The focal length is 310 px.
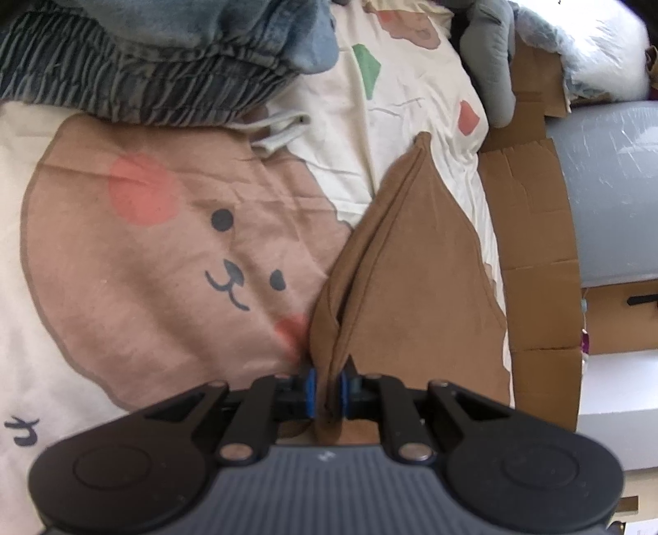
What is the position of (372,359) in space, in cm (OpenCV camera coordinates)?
(3.1, 4.8, 19.5)

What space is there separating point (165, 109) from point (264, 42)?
0.050m

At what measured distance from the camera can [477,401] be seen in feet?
0.251

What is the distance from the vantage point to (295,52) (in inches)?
4.13

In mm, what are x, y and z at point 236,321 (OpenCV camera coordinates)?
(-41, 16, 134)

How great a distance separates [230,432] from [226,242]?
9.4cm

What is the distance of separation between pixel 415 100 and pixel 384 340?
301 millimetres

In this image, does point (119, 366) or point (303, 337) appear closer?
point (119, 366)

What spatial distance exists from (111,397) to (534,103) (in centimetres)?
85.6

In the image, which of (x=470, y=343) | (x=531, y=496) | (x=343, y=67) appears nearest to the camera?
(x=531, y=496)

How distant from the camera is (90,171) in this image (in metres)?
0.086

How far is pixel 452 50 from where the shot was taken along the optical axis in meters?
0.368

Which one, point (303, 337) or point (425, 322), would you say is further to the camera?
point (425, 322)

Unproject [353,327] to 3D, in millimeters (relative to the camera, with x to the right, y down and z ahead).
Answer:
(15, 21, 160)

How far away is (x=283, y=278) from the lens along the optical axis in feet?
0.523

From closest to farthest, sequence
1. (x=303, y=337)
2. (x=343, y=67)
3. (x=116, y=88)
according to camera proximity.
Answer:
(x=116, y=88)
(x=303, y=337)
(x=343, y=67)

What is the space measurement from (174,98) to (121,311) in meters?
0.088

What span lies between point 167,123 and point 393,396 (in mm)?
142

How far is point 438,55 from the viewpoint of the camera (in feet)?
1.107

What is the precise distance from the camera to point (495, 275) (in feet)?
1.684

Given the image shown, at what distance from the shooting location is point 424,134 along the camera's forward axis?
0.310m

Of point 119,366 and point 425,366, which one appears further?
point 425,366

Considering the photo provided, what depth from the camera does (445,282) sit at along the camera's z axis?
0.300m
